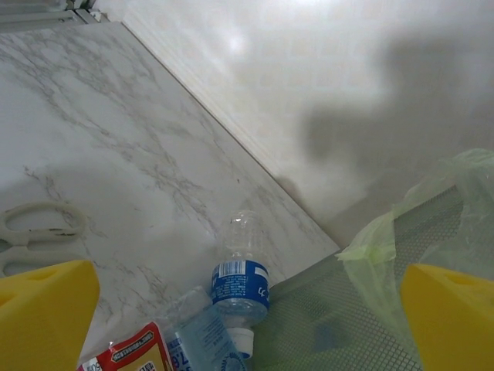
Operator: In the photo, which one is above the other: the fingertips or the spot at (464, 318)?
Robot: the fingertips
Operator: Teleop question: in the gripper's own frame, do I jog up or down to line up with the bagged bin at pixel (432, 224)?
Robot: down
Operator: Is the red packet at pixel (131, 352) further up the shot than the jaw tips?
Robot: no
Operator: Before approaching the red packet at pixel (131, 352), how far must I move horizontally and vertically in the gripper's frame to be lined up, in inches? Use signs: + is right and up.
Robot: -3.1, -4.9
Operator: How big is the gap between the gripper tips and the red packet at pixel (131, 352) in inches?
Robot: 6.2
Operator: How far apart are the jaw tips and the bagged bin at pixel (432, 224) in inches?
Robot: 7.7
